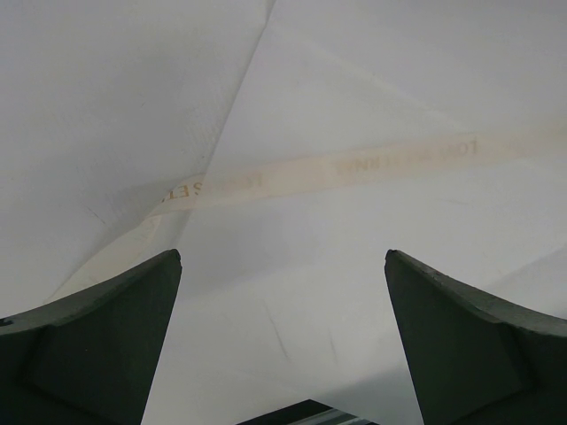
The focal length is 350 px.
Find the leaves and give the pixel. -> Leaves not found.
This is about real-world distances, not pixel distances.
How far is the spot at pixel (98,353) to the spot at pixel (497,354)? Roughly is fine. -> 9 cm.
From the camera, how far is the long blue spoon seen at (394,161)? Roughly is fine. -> Long blue spoon not found.
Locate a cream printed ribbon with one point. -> (353,164)
